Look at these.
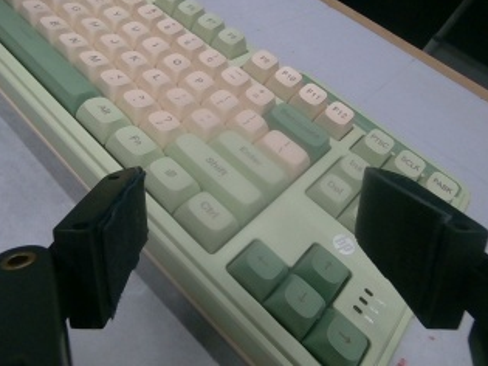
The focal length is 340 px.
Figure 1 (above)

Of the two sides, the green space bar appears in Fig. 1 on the left.
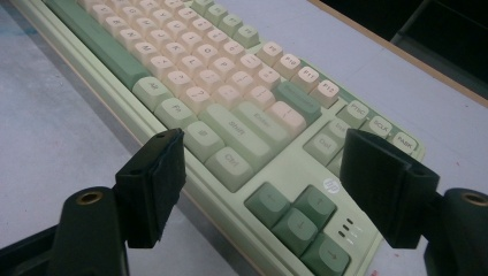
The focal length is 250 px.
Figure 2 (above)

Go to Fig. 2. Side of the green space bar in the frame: left.
